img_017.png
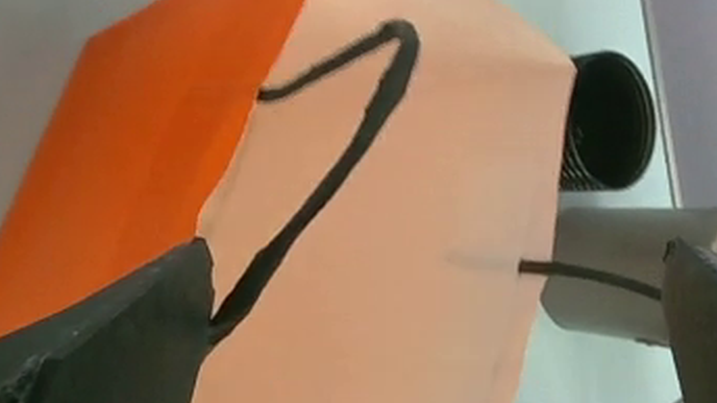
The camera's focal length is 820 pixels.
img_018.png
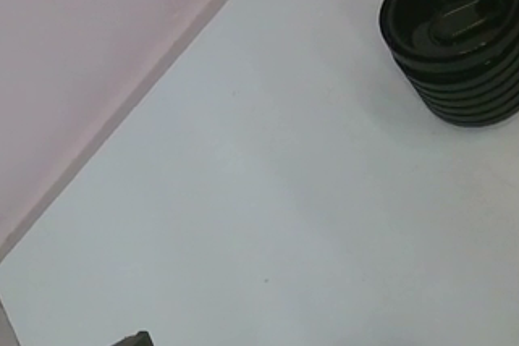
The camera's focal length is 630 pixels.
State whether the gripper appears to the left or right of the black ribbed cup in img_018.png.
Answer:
left
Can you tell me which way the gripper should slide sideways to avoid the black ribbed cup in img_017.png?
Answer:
left
